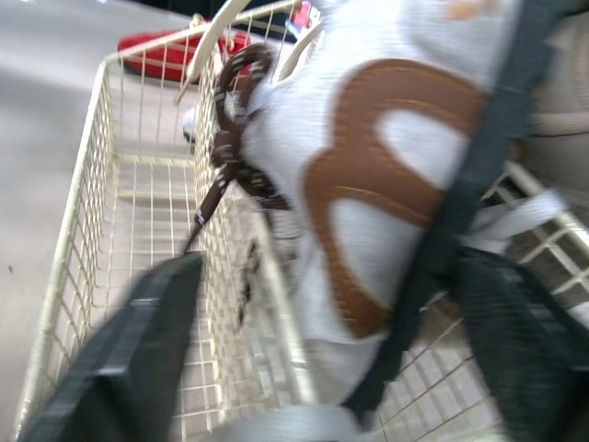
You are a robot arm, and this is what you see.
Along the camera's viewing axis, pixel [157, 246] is 10 in out.
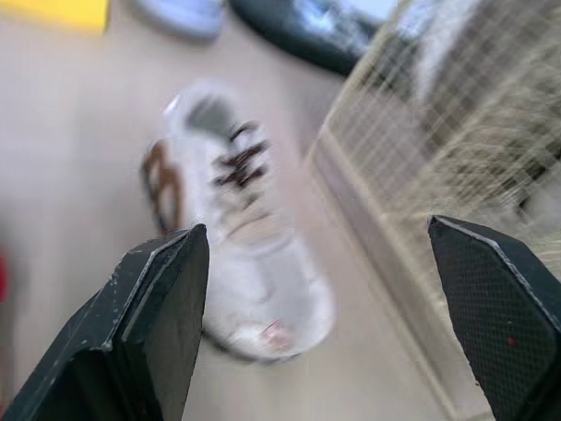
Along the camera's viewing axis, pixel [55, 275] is 7 in out.
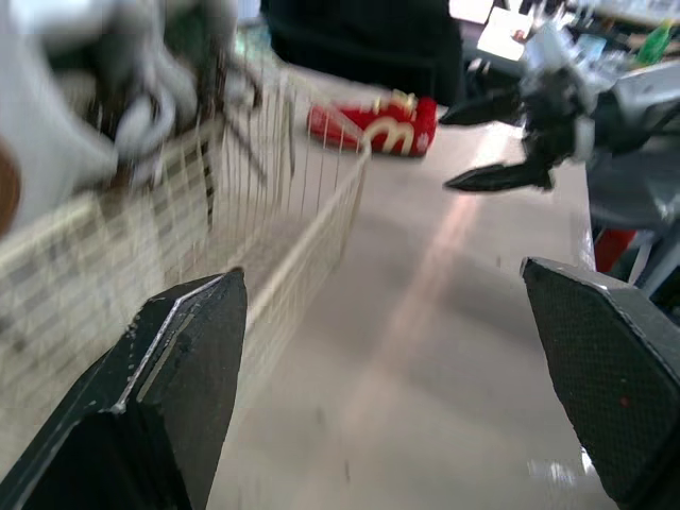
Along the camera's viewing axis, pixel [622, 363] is 3 in out.
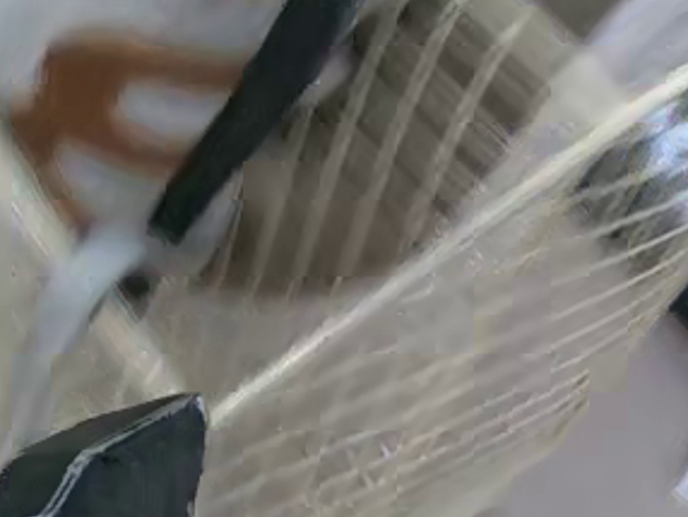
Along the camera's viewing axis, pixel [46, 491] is 3 in out.
